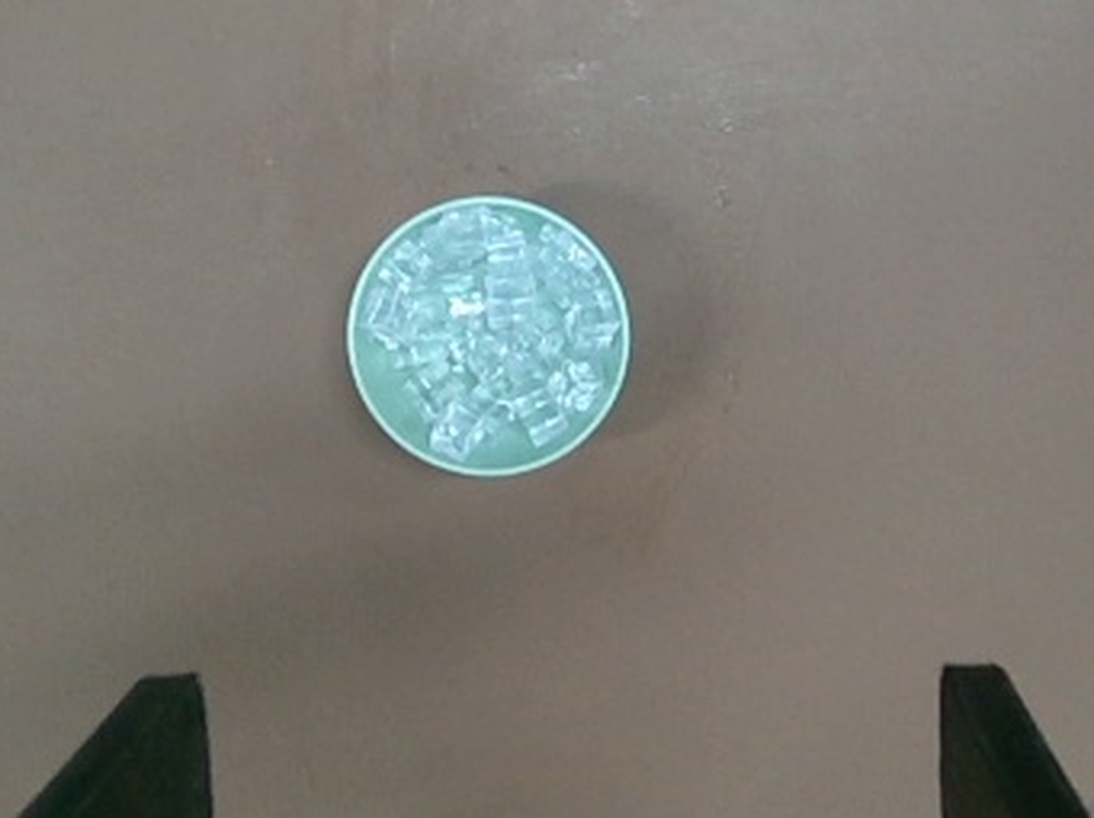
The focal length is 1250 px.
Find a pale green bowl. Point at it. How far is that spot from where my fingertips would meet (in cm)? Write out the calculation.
Where the fingertips would meet: pixel (576, 691), depth ≈ 16.4 cm
Pale green bowl: pixel (376, 376), depth ≈ 59.6 cm
Ahead = object depth - fingertip depth = 59.6 - 16.4 = 43.2 cm
Right of the fingertips ≈ -12.4 cm
Down from the fingertips ≈ 0.6 cm
Straight-line distance = √(ahead² + right² + down²) = √(43.2² + (-12.4)² + 0.6²) = 44.9 cm
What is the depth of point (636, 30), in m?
0.636
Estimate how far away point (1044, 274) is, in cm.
65.1
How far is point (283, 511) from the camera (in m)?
0.649
